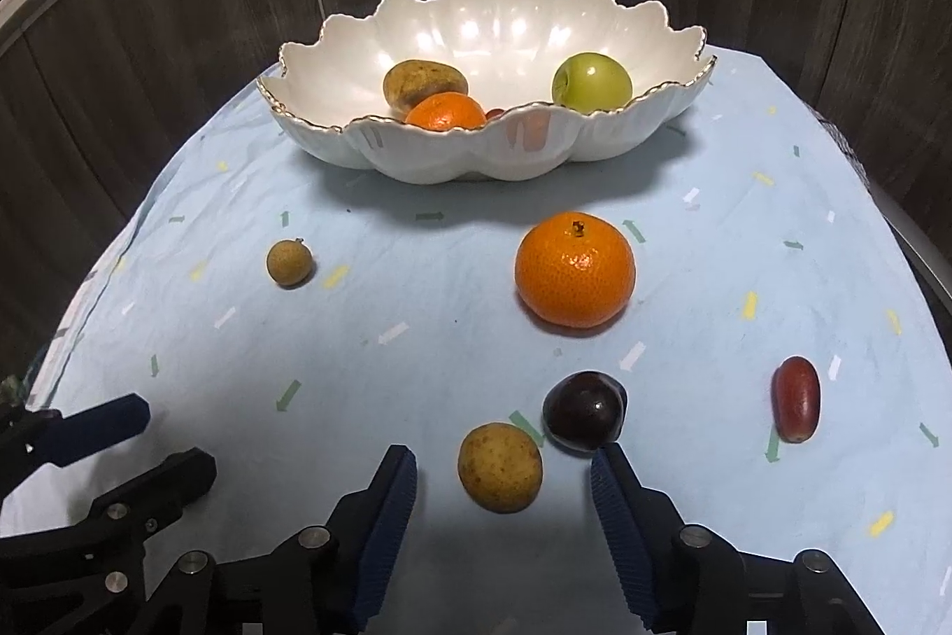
**Question:** If the round tan fruit @ 499,466 stays put, does the green apple need a nudge closer to the camera or farther from the camera to meet it?
1. farther 2. closer
**Answer:** 2

**Question:** in this photo, which way does the green apple have to slide to end up at the longan: right or left?
1. right 2. left
**Answer:** 2

**Question:** To reach the round tan fruit @ 499,466, which is stationary, would the longan move closer to the camera or farther from the camera?
1. closer 2. farther
**Answer:** 1

**Question:** Is the dark plum under 0.04 meters across?
1. No 2. Yes
**Answer:** 2

**Question:** quick depth q: does the dark plum need to go farther from the cam or closer to the cam to get to the green apple?
1. closer 2. farther
**Answer:** 2

**Question:** On the screen, to get to the mandarin, which vertical direction does the white scalloped bowl @ 462,153 need to take?
1. up 2. down
**Answer:** 2

**Question:** If the red date stays put, does the green apple need a nudge closer to the camera or farther from the camera to meet it?
1. closer 2. farther
**Answer:** 1

